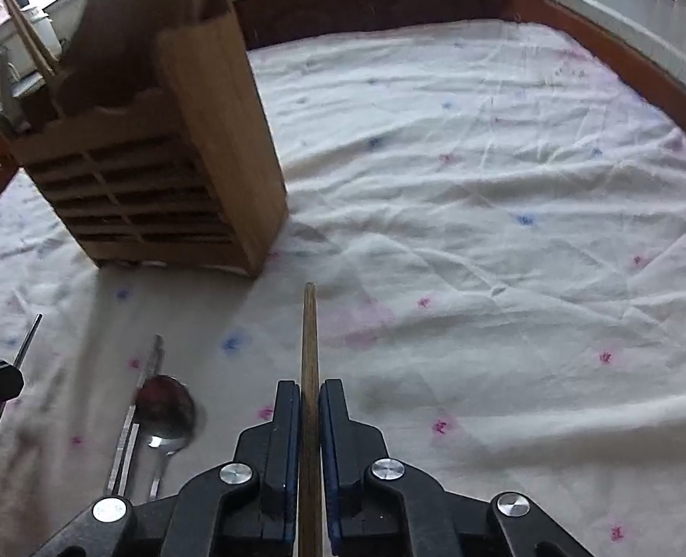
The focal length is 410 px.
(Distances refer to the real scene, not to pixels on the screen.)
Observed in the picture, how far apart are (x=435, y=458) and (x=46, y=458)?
0.653 ft

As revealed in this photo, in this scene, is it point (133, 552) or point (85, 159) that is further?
point (85, 159)

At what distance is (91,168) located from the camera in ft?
0.61

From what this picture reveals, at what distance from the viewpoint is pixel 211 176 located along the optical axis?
178mm

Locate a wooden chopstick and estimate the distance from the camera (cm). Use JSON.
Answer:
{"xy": [310, 335], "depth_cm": 14.6}

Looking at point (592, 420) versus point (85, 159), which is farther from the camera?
point (85, 159)

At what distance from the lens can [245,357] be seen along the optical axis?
19.4 centimetres

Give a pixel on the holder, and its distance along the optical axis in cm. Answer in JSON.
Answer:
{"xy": [162, 162], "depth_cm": 17.6}

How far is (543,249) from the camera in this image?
0.668 ft

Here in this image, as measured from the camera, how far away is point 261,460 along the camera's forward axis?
0.08 meters

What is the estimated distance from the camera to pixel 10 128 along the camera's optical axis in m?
0.18

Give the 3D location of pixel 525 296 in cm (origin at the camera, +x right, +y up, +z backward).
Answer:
(9.0, -0.8, -18.8)

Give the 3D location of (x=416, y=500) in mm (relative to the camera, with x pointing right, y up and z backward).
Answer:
(14, -41, -67)

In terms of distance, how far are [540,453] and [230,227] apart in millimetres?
178

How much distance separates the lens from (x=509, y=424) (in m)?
0.15

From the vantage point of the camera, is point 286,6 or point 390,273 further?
point 286,6

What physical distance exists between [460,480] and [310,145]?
0.26 meters

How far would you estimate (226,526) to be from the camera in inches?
2.45

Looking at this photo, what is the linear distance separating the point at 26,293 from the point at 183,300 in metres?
0.17
